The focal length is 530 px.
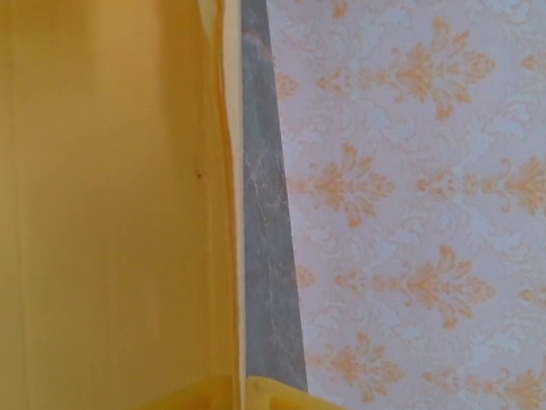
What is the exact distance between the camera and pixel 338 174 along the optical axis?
1.212ft

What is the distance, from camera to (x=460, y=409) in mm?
383

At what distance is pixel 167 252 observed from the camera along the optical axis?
0.147 metres

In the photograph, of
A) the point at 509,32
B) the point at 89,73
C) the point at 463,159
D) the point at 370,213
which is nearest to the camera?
the point at 89,73

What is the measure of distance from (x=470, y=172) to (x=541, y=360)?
0.133 m

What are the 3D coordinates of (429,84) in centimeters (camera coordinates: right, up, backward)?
(9.6, 7.5, -32.9)

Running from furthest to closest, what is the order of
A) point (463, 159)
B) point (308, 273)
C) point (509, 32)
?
point (308, 273)
point (463, 159)
point (509, 32)

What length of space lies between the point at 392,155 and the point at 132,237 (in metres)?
0.240

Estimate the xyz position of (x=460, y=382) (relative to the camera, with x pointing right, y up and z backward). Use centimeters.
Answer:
(13.2, -12.6, -37.7)

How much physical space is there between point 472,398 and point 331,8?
28.5 cm

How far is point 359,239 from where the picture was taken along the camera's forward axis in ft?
1.237

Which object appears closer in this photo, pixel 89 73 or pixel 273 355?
pixel 89 73

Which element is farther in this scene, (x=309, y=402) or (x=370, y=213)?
(x=370, y=213)

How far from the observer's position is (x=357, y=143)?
1.174 feet

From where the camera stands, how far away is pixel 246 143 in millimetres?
309

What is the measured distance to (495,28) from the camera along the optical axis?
30.6 centimetres

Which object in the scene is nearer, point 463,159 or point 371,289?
point 463,159

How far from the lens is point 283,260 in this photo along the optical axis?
1.170 feet

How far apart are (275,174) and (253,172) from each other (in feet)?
0.098

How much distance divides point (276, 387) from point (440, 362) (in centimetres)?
32.7

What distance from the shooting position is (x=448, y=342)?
37.2cm

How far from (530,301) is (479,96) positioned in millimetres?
135

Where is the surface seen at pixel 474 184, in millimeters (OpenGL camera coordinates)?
(126, 13, -335)
